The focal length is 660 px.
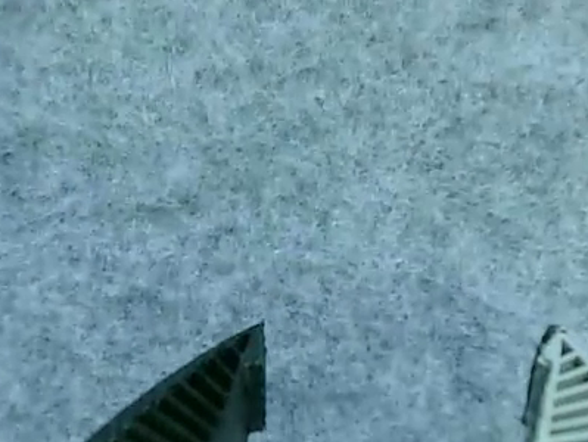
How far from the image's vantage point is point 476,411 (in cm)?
13.1

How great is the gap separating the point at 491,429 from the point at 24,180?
10.7 cm

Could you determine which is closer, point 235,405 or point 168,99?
point 235,405

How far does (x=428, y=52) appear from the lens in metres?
0.138

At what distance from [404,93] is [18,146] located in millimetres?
80

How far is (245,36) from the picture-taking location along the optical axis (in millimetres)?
140

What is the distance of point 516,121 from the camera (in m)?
0.136

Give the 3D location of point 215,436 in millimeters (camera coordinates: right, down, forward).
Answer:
(-12, 33, 100)

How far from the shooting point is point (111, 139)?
0.139 metres

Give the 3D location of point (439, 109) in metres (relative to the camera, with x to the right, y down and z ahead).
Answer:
(0.030, -0.023, 0.137)

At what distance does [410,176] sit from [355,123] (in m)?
0.016

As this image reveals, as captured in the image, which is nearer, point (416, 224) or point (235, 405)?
point (235, 405)

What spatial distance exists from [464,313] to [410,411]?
0.89 inches

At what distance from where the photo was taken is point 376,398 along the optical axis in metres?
0.132

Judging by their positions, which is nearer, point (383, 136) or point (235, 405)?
point (235, 405)

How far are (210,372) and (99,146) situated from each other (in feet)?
0.181

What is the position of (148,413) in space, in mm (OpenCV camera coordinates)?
(-22, 29, 99)

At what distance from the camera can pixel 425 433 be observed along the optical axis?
0.429ft

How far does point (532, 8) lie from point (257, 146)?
0.207ft

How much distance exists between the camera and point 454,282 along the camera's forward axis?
13.3 cm

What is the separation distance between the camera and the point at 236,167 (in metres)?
0.137
